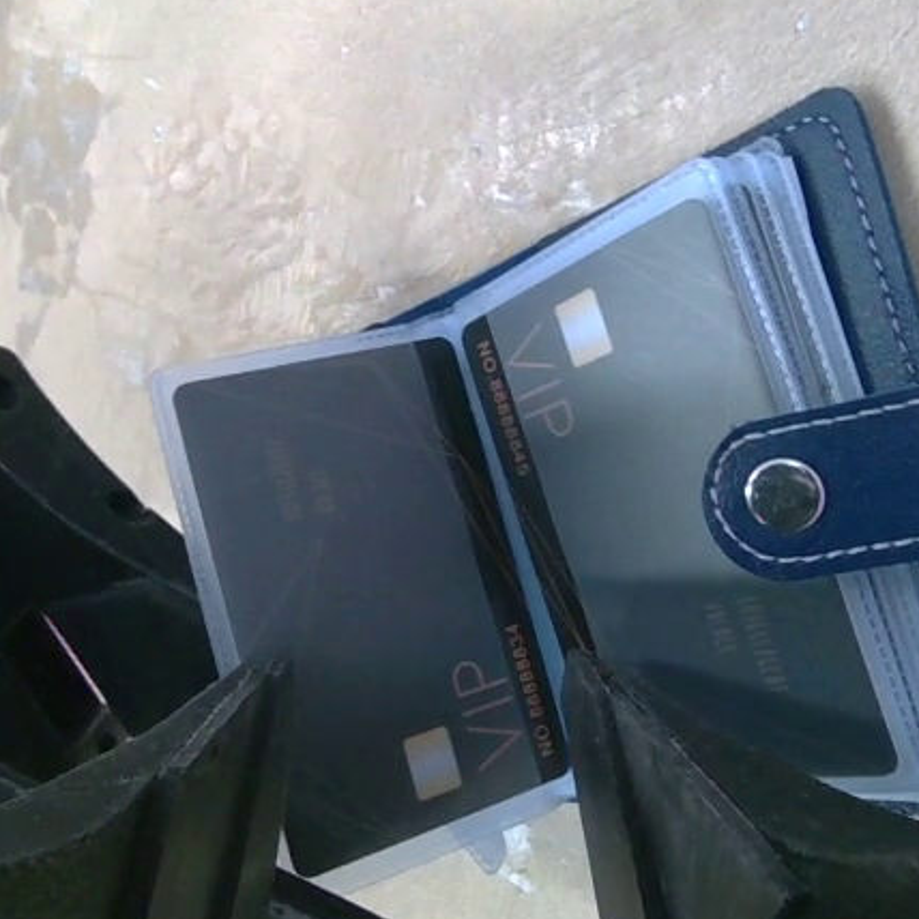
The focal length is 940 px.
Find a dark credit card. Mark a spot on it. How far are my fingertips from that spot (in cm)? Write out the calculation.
Where the fingertips would meet: pixel (432, 632), depth ≈ 14.8 cm
Dark credit card: pixel (336, 454), depth ≈ 16.3 cm
Forward = object depth − fingertip depth = 16.3 − 14.8 = 1.5 cm
Right of the fingertips ≈ -1.7 cm
Down from the fingertips ≈ -2.8 cm
Total distance = √(forward² + right² + down²) = √(1.5² + (-1.7)² + (-2.8)²) = 3.6 cm
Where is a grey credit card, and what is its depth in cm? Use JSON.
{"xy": [613, 357], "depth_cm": 14.9}
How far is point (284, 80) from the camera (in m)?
0.22
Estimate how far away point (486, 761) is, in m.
0.16
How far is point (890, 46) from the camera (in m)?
0.13
